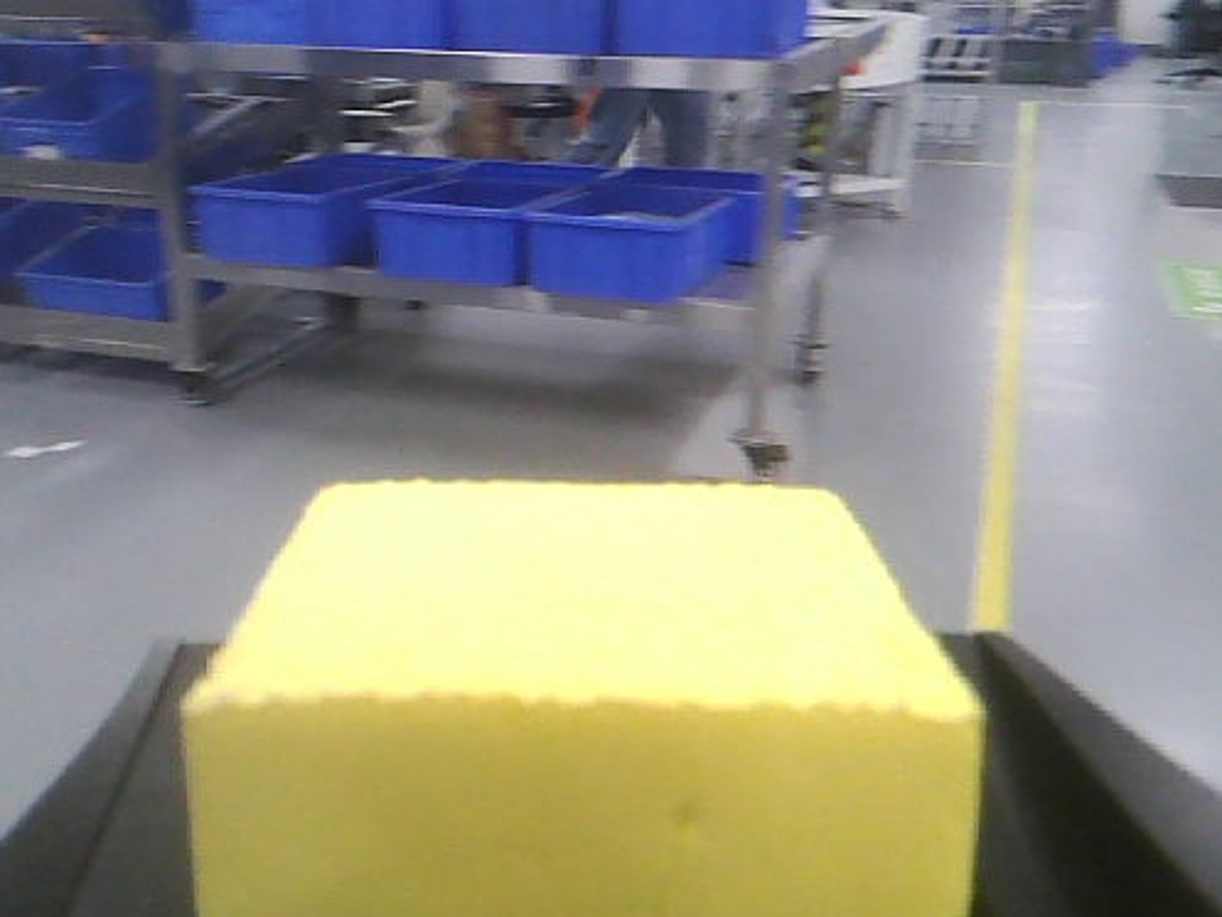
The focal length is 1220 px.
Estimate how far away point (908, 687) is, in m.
0.08
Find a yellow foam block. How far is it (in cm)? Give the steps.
Pixel: (583, 748)
Opposite edges: (185, 748), (982, 748)
Apparent size = 982 − 185 = 797 px
Actual size ≈ 5.0 cm
Distance from the camera = focal length × actual size / apparent size = 1220 × 5.0 / 797 = 7.7 cm
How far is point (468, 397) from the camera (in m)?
3.00
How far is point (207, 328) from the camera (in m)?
2.94
